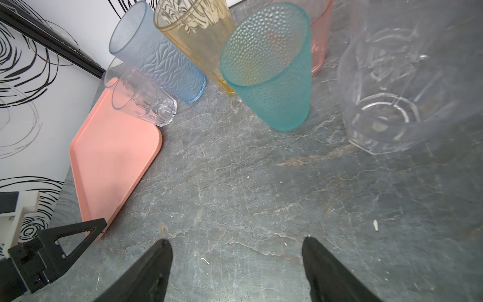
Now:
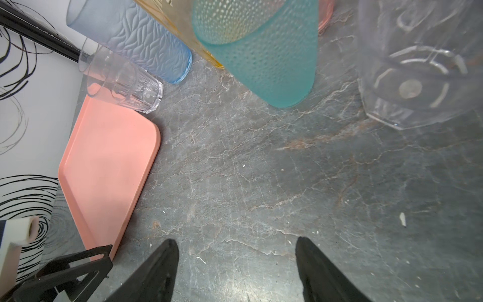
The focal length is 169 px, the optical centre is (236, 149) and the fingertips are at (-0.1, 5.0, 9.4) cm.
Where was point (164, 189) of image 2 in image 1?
[173, 195]
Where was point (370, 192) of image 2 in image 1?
[351, 203]
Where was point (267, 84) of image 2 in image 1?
[272, 113]
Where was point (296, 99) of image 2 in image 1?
[294, 124]
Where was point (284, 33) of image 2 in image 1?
[287, 82]
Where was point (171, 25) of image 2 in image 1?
[196, 58]
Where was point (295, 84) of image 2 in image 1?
[294, 114]
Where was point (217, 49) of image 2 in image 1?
[239, 88]
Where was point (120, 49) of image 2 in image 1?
[149, 73]
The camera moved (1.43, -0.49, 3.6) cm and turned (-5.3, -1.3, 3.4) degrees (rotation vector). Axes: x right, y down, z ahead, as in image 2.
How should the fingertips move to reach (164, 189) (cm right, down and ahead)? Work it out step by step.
Same point in image 1: (173, 195)
Lens distortion: small
With the camera's turn undone = (173, 195) rotated by (5.3, 1.3, -3.4) degrees = (181, 182)
Disparity in x = 181 - 164 = 17 px
Pixels from centre = 181 - 236 = -55 px
Depth = (focal length * move right - pixels from centre * move ahead) / disparity = (169 * 1.43 - (-55) * 3.6) / 17 = (241.67 - (-198)) / 17 = 439.67 / 17 = 25.9 cm
Right of the camera ≈ -10.9 cm
Down from the camera ≈ 5.7 cm
From the fingertips = (right, down, depth) - fingertips = (-10.9, 5.7, 25.9) - (-0.1, 5.0, 9.4) = (-10.8, 0.7, 16.5) cm
Between the fingers? no
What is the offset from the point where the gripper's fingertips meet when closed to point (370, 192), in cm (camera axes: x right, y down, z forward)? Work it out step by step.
Same point in image 1: (351, 203)
Lens distortion: small
With the camera's turn undone = (351, 203) rotated by (5.3, 1.3, -3.4) degrees = (356, 180)
Disparity in x = 356 - 370 = -14 px
Pixels from centre = 356 - 236 = 120 px
Depth = (focal length * move right - pixels from centre * move ahead) / disparity = (169 * 1.43 - 120 * 3.6) / (-14) = (241.67 - 432) / (-14) = -190.33 / (-14) = 13.6 cm
Right of the camera ≈ 10.9 cm
Down from the camera ≈ 3.3 cm
From the fingertips = (right, down, depth) - fingertips = (10.9, 3.3, 13.6) - (-0.1, 5.0, 9.4) = (11.0, -1.7, 4.2) cm
Between the fingers? no
